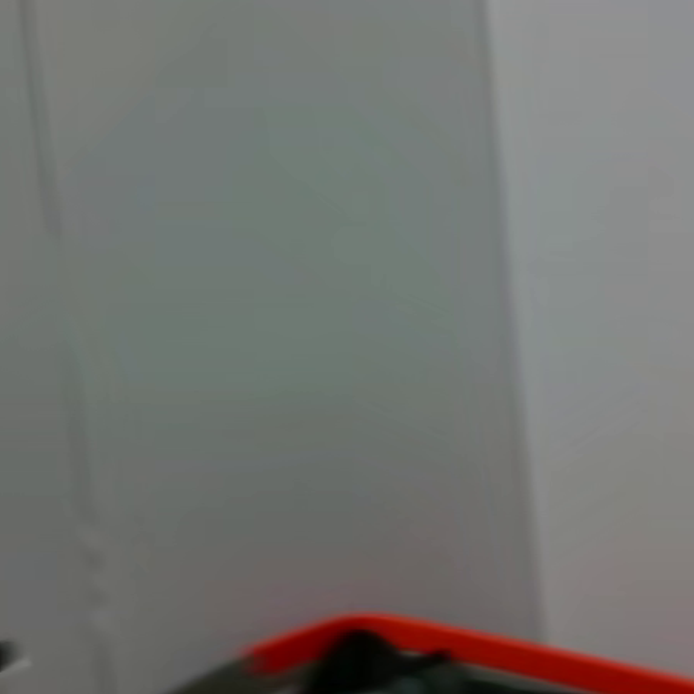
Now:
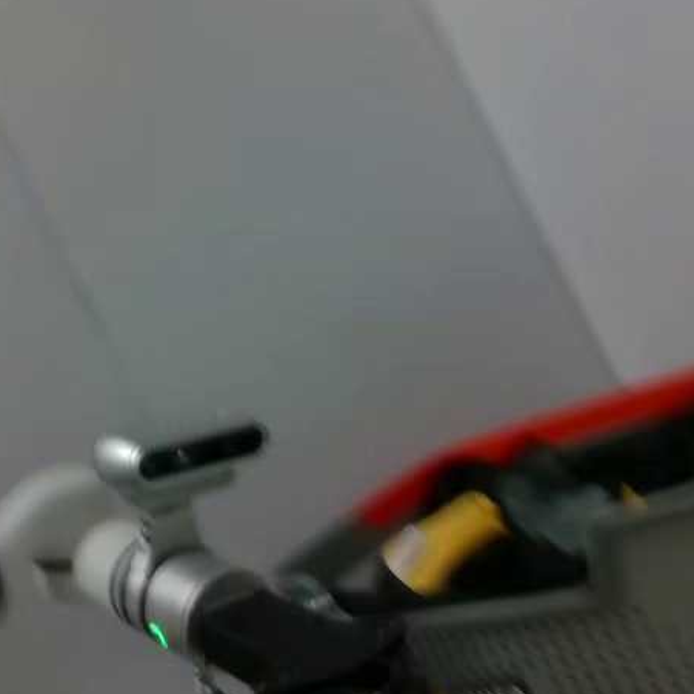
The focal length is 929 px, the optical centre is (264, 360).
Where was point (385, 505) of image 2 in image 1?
[281, 656]
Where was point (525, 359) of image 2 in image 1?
[466, 551]
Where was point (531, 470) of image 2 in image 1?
[433, 684]
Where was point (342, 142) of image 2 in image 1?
[376, 279]
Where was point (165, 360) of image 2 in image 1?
[123, 430]
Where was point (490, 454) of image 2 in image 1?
[398, 641]
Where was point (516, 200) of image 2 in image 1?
[516, 397]
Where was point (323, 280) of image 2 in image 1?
[306, 407]
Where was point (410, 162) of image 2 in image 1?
[432, 323]
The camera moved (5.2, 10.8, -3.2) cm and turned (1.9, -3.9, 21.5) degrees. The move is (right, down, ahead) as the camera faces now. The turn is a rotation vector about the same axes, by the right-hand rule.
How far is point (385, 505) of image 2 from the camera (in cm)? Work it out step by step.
Match in image 1: (281, 656)
Lens distortion: small
Corrected for the turn = (281, 656) rotated by (-1.9, 3.9, -21.5) degrees = (459, 653)
Disparity in y = 653 - 505 = 148 px
Pixels from centre = 653 - 360 = 293 px
Depth = (focal length * move down - pixels from centre * move ahead) / disparity = (929 * 10.8 - 293 * (-3.2)) / 148 = (10033.2 - (-937.6)) / 148 = 10970.8 / 148 = 74.1 cm
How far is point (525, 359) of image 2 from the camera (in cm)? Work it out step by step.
Match in image 1: (466, 551)
Lens distortion: small
Corrected for the turn = (466, 551) rotated by (-1.9, 3.9, -21.5) degrees = (597, 485)
Disparity in y = 485 - 359 = 126 px
Pixels from centre = 485 - 360 = 125 px
Depth = (focal length * move down - pixels from centre * move ahead) / disparity = (929 * 10.8 - 125 * (-3.2)) / 126 = (10033.2 - (-400)) / 126 = 10433.2 / 126 = 82.8 cm
